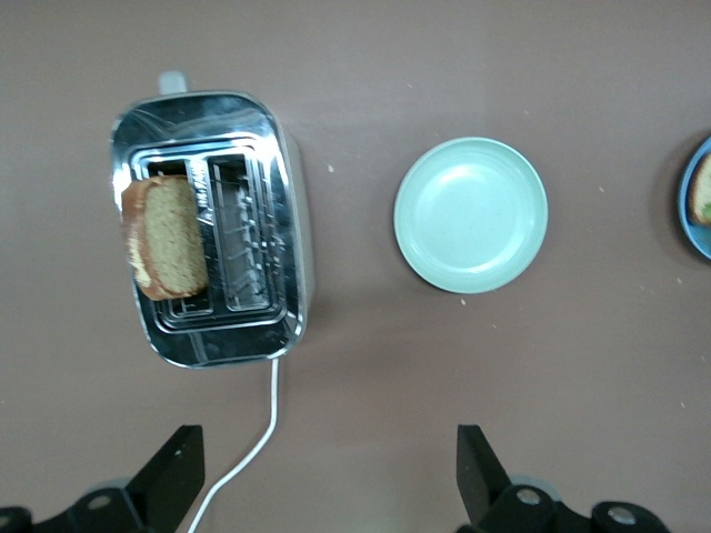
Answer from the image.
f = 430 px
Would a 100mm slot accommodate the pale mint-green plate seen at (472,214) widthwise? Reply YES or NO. NO
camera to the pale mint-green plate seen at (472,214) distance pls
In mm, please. Its depth is about 570mm.
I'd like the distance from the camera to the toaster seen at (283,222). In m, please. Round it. It's about 0.39m away.
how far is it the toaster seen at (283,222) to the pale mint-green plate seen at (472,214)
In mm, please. My estimate is 287mm.
